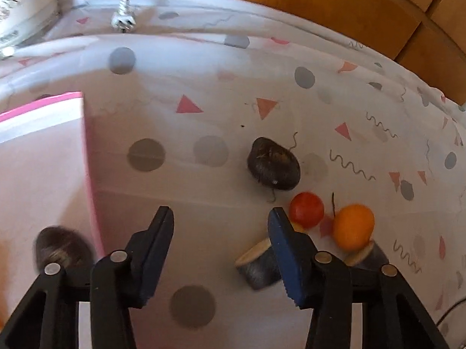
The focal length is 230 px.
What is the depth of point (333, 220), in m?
0.185
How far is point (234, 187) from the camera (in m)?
0.183
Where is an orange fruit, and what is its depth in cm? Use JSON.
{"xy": [355, 220], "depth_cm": 15.6}
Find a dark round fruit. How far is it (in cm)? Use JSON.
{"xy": [273, 166], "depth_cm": 17.2}
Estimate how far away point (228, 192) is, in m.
0.180
